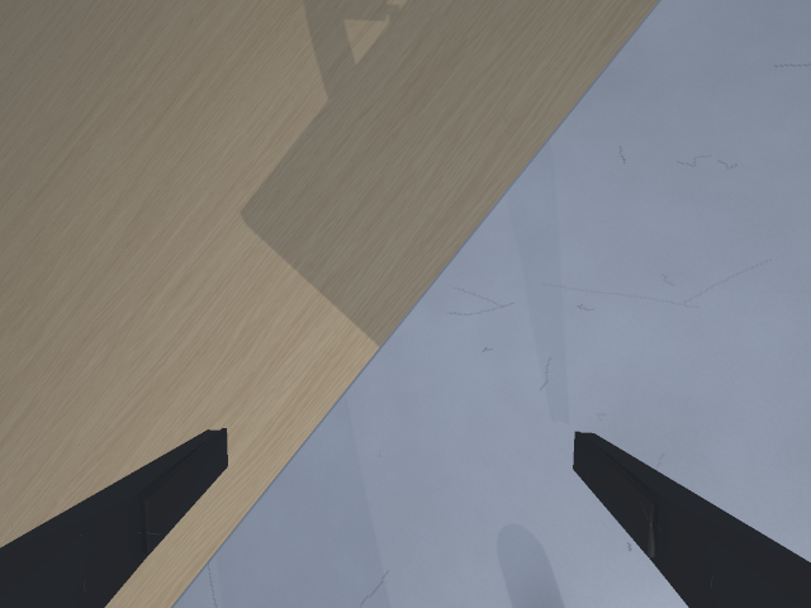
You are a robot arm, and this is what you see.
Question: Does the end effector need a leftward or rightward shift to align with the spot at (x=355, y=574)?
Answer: left

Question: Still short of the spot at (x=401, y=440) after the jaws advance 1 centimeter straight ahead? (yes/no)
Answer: Yes.

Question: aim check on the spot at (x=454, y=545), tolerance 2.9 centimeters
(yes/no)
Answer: No.

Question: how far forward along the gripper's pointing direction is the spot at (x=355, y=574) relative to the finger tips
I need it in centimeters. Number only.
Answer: 2.0

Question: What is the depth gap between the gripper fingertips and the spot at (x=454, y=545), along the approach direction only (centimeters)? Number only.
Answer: 1.2

